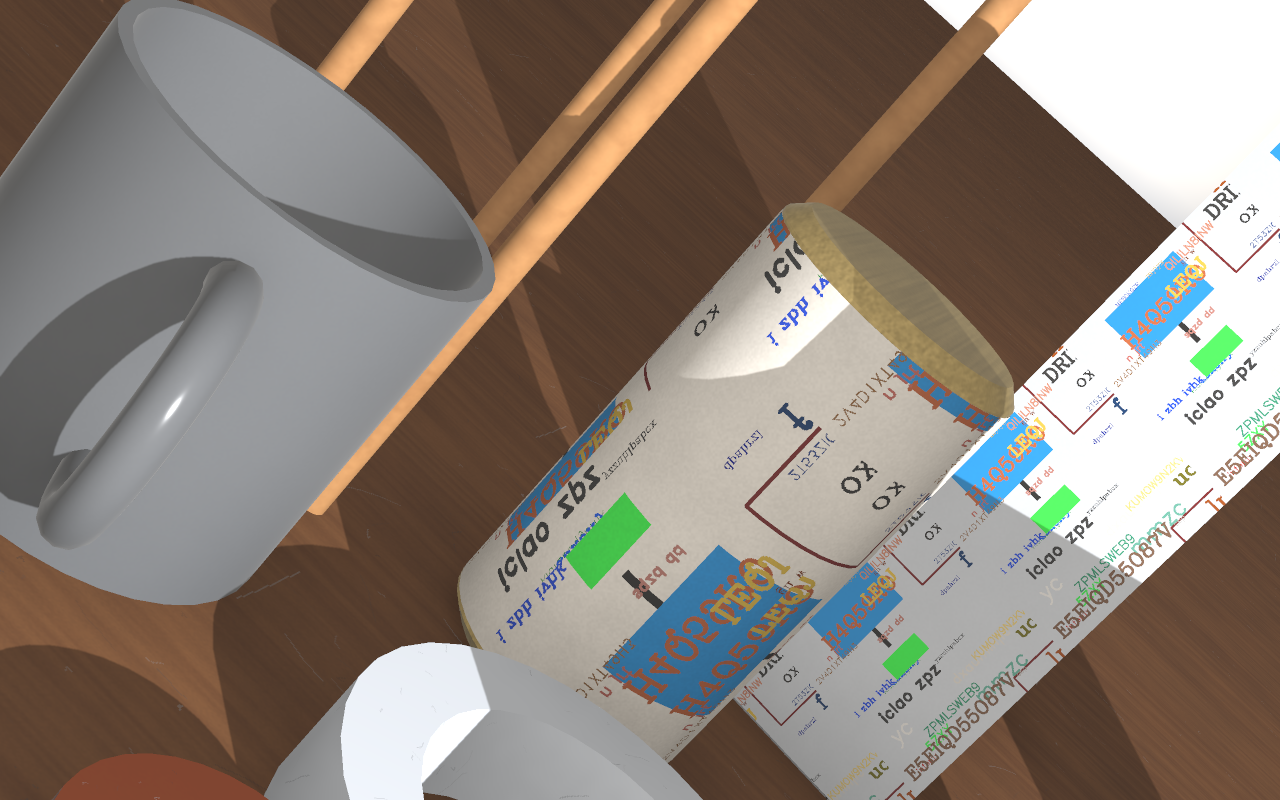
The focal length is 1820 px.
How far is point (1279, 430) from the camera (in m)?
0.429
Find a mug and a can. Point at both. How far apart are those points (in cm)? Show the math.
Mug: pixel (175, 231), depth ≈ 30.1 cm
Can: pixel (738, 478), depth ≈ 37.3 cm
Gap across the image ≈ 10.7 cm
Depth gap = 37.3 − 30.1 = 7.2 cm
Distance = √(gap across the image² + depth gap²) = √(10.7² + 7.2²) = 12.9 cm
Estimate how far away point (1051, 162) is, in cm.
317.3
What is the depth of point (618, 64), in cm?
47.5
